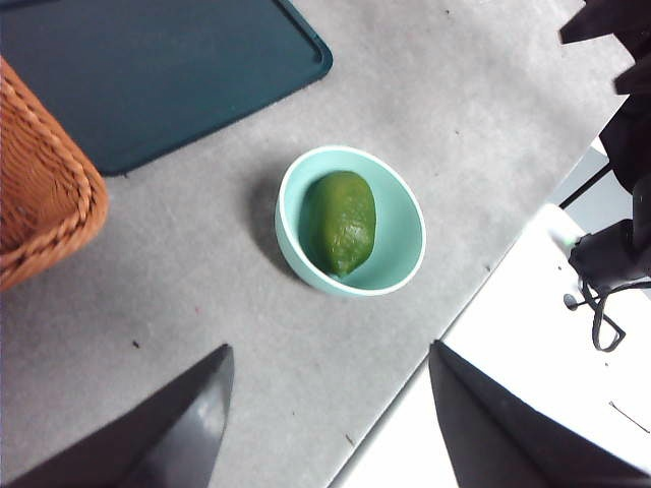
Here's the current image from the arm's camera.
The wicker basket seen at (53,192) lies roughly 22.6 cm from the fingertips.
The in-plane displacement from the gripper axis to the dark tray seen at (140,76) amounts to 15.4 cm left and 6.7 cm up.
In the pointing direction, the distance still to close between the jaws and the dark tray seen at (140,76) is 28.8 cm.
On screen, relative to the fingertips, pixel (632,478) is lower.
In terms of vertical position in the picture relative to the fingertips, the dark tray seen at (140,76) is further up.
